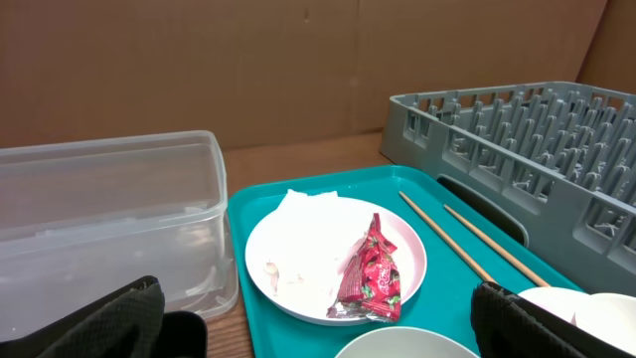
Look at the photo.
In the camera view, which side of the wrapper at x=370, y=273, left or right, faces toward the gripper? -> left
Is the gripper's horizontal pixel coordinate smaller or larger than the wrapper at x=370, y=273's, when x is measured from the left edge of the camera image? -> smaller
